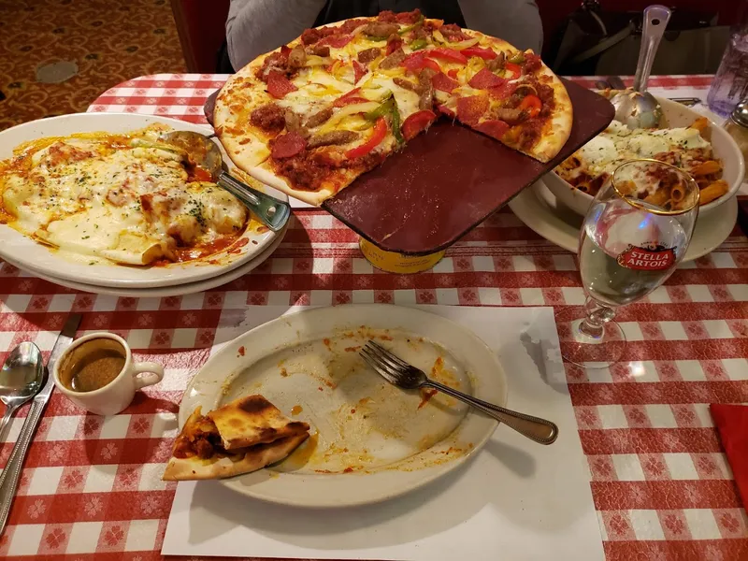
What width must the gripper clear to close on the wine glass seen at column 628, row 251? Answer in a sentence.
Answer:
A gripper closing on the wine glass seen at column 628, row 251 needs an opening of about 8.3 cm.
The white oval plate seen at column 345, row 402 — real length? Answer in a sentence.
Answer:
End to end, the white oval plate seen at column 345, row 402 spans about 27.5 cm.
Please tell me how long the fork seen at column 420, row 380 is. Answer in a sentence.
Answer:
The true length of the fork seen at column 420, row 380, not its pixel size, is 18.1 cm.
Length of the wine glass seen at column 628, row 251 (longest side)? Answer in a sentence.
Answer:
A ruler laid along the wine glass seen at column 628, row 251 would read about 18.1 cm.
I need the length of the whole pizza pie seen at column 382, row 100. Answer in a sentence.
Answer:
From one end to the other, the whole pizza pie seen at column 382, row 100 is roughly 36.6 cm.
